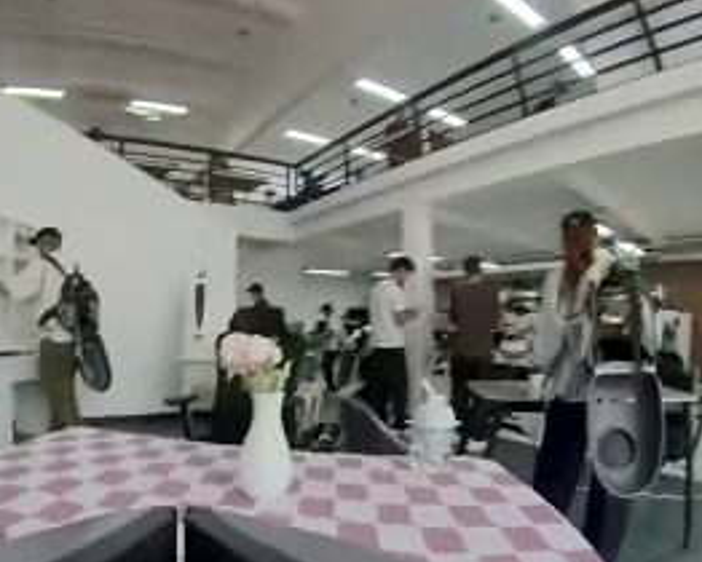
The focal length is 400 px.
- depth at the surface at (x=111, y=52): 15.9 ft.
- viewer distance to the surface at (x=306, y=236): 17.4 ft.
- sensor-to-surface at (x=253, y=231) distance: 16.9 ft.
